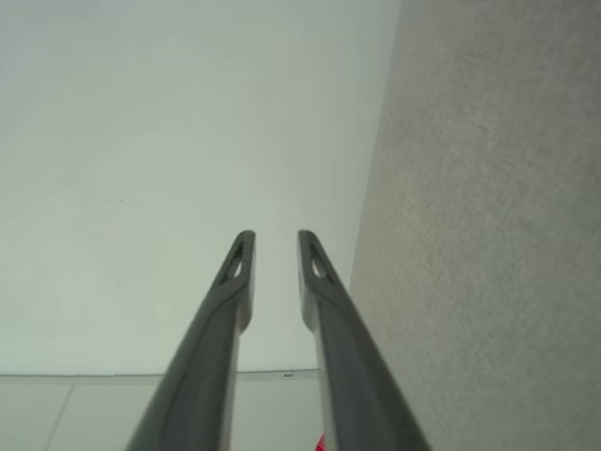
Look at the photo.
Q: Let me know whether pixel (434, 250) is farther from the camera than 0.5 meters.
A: no
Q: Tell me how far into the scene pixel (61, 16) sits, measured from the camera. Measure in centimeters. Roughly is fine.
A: 44 centimeters
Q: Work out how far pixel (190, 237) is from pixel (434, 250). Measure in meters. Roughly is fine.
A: 0.60 meters
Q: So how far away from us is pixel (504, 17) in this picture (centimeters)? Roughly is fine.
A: 16 centimeters
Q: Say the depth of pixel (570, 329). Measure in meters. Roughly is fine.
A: 0.13 meters
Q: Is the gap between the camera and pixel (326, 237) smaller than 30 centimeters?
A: no
